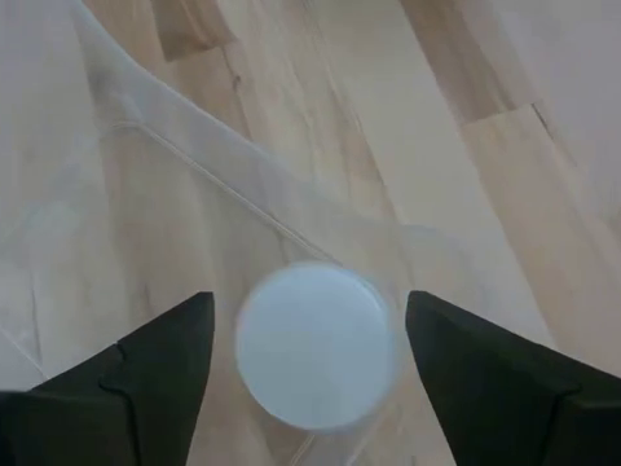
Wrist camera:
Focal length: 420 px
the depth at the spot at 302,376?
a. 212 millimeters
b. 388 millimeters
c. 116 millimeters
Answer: c. 116 millimeters
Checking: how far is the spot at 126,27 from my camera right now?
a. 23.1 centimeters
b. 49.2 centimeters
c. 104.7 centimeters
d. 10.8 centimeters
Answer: a. 23.1 centimeters
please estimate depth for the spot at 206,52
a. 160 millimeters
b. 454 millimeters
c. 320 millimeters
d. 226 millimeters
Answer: d. 226 millimeters
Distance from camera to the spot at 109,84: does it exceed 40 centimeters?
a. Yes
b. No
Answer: b. No
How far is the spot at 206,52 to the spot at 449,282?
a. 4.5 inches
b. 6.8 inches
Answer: b. 6.8 inches
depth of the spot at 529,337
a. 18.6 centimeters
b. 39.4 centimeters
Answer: a. 18.6 centimeters
